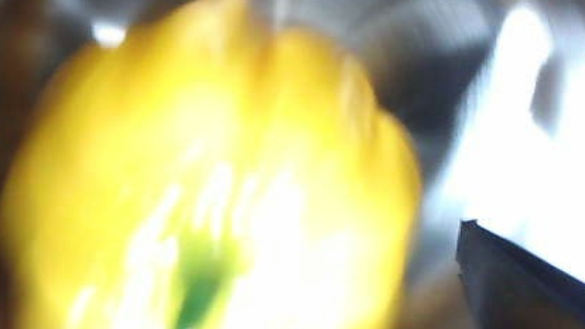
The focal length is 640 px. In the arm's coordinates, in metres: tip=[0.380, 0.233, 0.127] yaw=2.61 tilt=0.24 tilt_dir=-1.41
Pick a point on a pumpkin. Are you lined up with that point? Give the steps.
Pumpkin: at (209, 277)
Where the gripper would land: (225, 244)
Gap right in the image ≈ 0.000 m
Gap up in the image ≈ 0.002 m
Image right, in the arm's axes = (cos(yaw), sin(yaw)) = (cos(2.61), sin(2.61)) = (-0.862, 0.507)
Image up, in the arm's axes = (-sin(yaw), cos(yaw)) = (-0.507, -0.862)
Move = gap right · image right + gap up · image up = 0.000 · (-0.862, 0.507) + 0.002 · (-0.507, -0.862) = (-0.001, -0.002) m
New position = tip + move = (0.380, 0.233) + (-0.001, -0.002) = (0.379, 0.231) m
Length of the move = √((-0.001)² + (-0.002)²) = 0.002 m
Lined up (within 0.02 m)? 0.002 < 0.02, so yes
